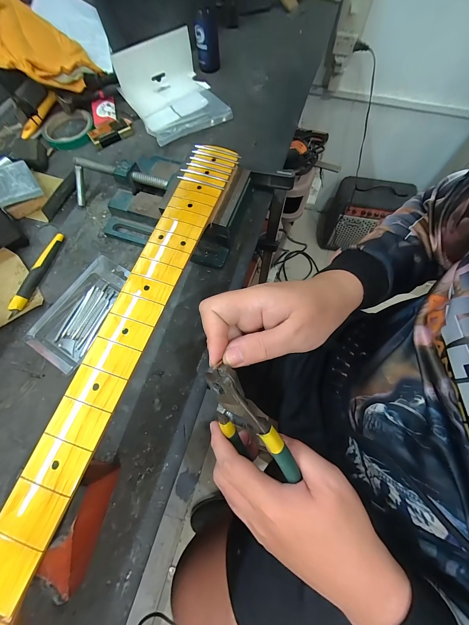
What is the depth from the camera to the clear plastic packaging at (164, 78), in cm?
43.3
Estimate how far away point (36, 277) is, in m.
0.33
